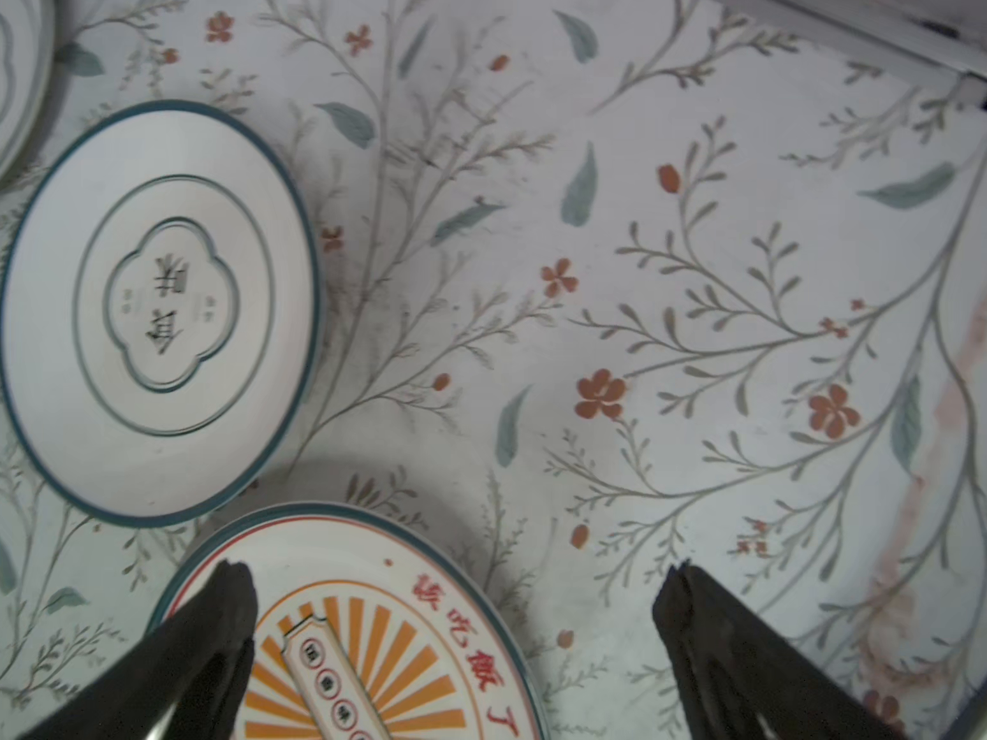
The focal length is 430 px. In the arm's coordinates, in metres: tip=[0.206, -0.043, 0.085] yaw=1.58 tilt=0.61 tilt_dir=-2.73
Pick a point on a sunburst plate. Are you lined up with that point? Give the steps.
Sunburst plate: pixel (421, 637)
Going straight down, the gripper lands at: (514, 499)
Offset right in the image ≈ -0.037 m
Offset up in the image ≈ -0.052 m
Image right, in the arm's axes = (cos(yaw), sin(yaw)) = (cos(1.58), sin(1.58)) = (-0.009, 1.000)
Image up, in the arm's axes = (-sin(yaw), cos(yaw)) = (-1.000, -0.009)
Move = offset right × image right + offset up × image up = -0.037 × (-0.009, 1.000) + (-0.052) × (-1.000, -0.009) = (0.052, -0.037) m
New position = tip + move = (0.206, -0.043) + (0.052, -0.037) = (0.258, -0.080) m
Distance to move = √(0.052² + (-0.037)²) = 0.064 m
Lined up (within 0.02 m)? 0.064 ≥ 0.02, so no
